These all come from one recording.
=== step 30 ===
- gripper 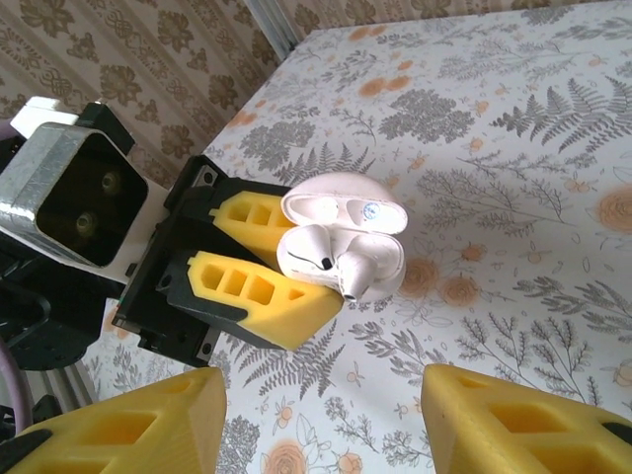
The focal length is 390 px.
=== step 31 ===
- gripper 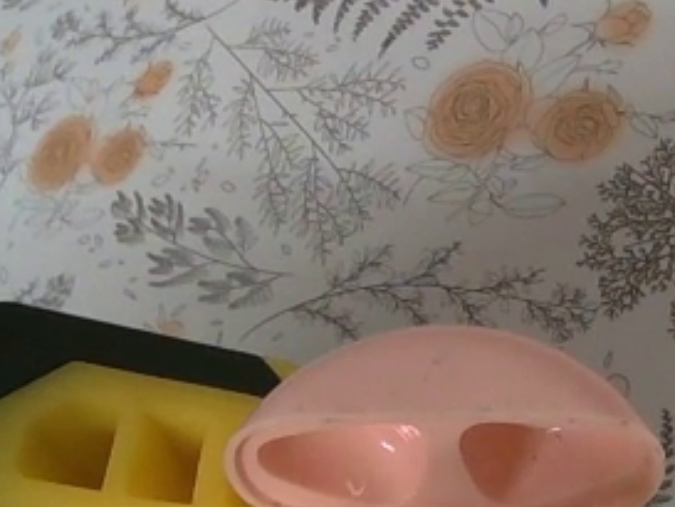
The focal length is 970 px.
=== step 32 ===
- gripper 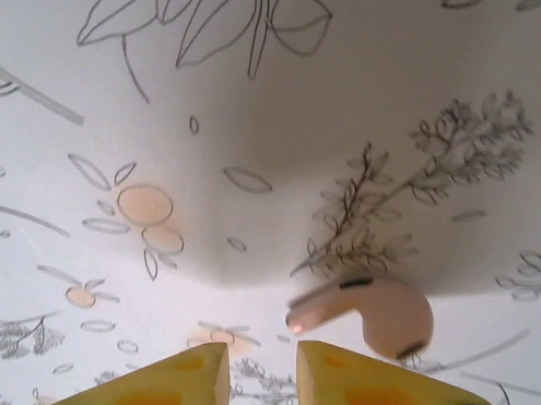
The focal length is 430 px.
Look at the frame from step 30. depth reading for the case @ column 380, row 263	140 mm
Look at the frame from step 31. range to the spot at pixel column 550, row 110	314 mm
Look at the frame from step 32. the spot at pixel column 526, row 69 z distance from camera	64 mm
